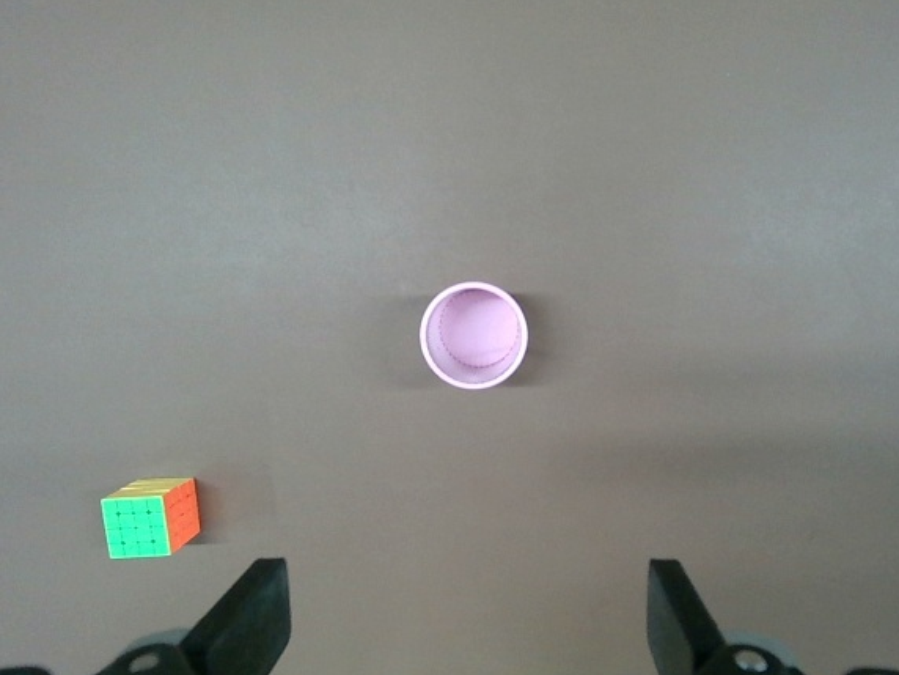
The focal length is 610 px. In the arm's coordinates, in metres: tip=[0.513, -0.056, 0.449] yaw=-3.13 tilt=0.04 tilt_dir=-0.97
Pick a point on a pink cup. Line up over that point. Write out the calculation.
Pink cup: at (473, 331)
Where the gripper would land: (506, 404)
Error right in the picture ≈ -0.030 m
Error up in the picture ≈ 0.073 m
Picture right, in the arm's axes = (cos(yaw), sin(yaw)) = (cos(-3.13), sin(-3.13)) = (-1.000, -0.012)
Picture up, in the arm's axes = (-sin(yaw), cos(yaw)) = (0.012, -1.000)
Move = error right · picture right + error up · picture up = -0.030 · (-1.000, -0.012) + 0.073 · (0.012, -1.000) = (0.031, -0.073) m
Goal = tip + move = (0.513, -0.056) + (0.031, -0.073) = (0.544, -0.129) m
Distance to move = √(0.031² + (-0.073)²) = 0.079 m
Lined up already (within 0.02 m)? 0.079 ≥ 0.02, so no
